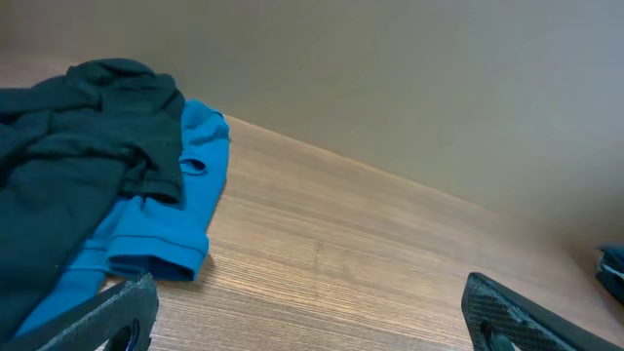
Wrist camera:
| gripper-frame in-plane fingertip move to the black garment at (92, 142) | 22.4 cm to the left, 3.8 cm down |
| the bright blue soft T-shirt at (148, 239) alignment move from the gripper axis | 13.8 cm to the left, 9.3 cm down |
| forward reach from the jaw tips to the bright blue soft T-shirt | 14.4 cm |
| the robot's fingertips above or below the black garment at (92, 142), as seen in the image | below |
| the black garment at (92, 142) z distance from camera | 31.9 cm |
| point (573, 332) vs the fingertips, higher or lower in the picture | lower |
